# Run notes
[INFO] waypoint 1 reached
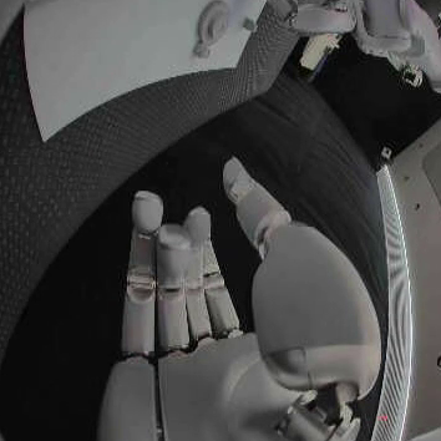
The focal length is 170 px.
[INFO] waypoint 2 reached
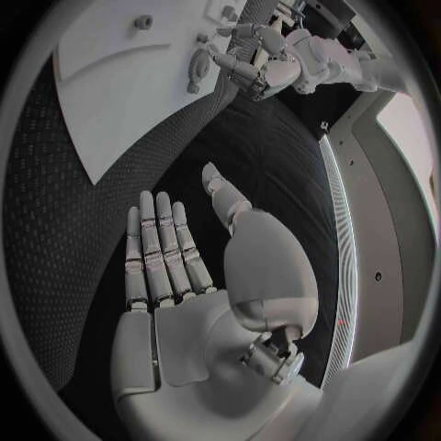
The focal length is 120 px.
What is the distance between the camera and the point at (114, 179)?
0.146 metres.
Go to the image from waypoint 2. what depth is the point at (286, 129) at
1.563 metres.
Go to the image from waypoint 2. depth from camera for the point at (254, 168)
0.989 metres.
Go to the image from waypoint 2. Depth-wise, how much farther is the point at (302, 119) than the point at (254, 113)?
0.834 metres.
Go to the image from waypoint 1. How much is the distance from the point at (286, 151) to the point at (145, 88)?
1.152 metres.
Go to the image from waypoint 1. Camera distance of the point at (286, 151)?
1.155 metres.
